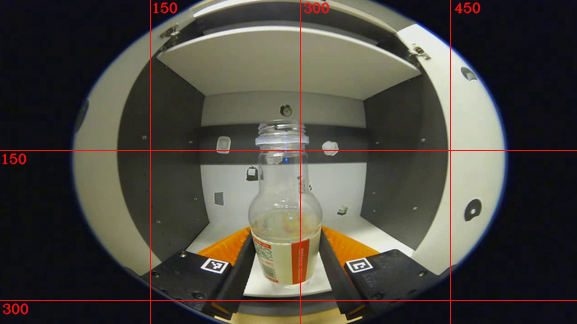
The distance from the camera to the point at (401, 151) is 0.252 metres.
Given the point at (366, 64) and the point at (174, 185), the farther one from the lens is the point at (174, 185).
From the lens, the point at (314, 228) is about 0.100 metres away.
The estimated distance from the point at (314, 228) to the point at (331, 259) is 0.032 metres.
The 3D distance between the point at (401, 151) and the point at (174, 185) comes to 0.486 metres.
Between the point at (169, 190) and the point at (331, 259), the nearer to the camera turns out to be the point at (331, 259).
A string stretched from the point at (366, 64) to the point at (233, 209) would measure 0.509 metres.
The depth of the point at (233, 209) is 0.368 metres.
